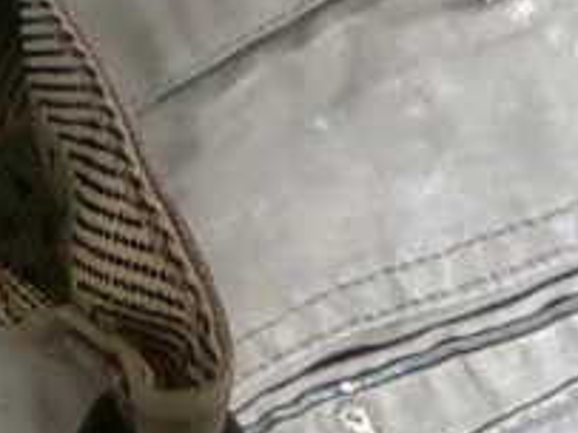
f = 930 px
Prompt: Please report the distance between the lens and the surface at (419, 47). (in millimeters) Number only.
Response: 168

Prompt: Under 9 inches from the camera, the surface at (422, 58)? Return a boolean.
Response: true

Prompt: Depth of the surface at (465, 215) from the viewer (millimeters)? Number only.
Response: 182

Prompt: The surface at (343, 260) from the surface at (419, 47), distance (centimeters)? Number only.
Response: 4.2

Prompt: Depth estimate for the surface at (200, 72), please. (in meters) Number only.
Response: 0.160

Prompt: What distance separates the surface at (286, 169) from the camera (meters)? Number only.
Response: 0.171

